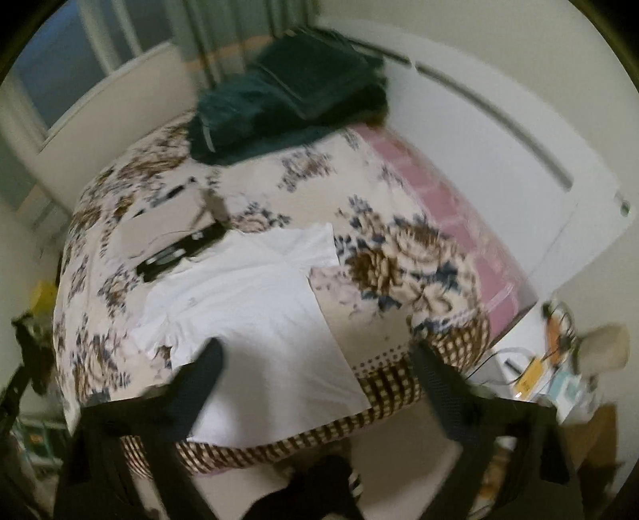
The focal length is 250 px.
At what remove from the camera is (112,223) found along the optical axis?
30.00 inches

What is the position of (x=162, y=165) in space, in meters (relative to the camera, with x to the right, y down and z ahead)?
(-0.705, -0.475, 0.878)

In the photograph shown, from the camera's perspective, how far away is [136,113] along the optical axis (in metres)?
1.039

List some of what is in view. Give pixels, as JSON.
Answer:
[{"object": "white headboard", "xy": [499, 160]}]

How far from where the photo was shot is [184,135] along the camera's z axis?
0.959m

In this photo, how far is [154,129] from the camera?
1053mm

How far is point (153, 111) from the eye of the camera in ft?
3.608

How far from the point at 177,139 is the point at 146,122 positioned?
0.618 meters

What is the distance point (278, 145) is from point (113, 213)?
0.796m

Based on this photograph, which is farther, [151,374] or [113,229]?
[113,229]

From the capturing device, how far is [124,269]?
2.173 feet

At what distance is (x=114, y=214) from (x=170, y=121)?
2.313ft

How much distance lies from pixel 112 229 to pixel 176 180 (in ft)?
1.174

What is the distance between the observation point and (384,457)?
2.468ft

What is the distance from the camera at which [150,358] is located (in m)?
0.534

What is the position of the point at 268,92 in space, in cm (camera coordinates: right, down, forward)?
(-17.7, -63.8, 70.0)

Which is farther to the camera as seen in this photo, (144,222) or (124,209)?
(124,209)
